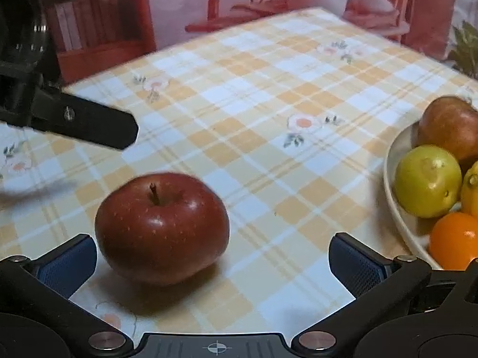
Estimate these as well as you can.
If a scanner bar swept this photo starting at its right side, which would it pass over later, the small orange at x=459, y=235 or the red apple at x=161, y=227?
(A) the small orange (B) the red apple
(B)

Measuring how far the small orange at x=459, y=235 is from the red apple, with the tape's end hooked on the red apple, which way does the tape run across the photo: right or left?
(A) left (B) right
(B)

